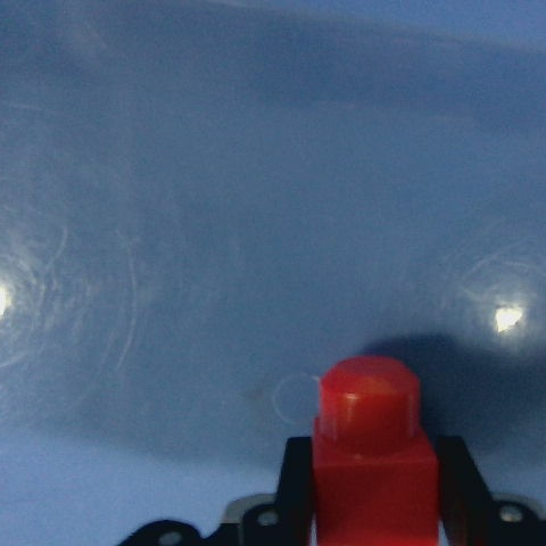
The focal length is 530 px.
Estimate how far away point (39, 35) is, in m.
0.141
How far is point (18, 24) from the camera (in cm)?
14.0
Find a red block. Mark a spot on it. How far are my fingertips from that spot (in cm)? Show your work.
Where the fingertips would meet: pixel (380, 464), depth ≈ 16.0 cm
Red block: pixel (375, 463), depth ≈ 13.2 cm
Forward = object depth - fingertip depth = 13.2 - 16.0 = -2.8 cm
Right of the fingertips ≈ -0.3 cm
Down from the fingertips ≈ -1.1 cm
Total distance = sqrt(forward^2 + right^2 + down^2) = sqrt((-2.8)^2 + (-0.3)^2 + (-1.1)^2) = 3.0 cm
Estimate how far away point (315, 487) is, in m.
0.131
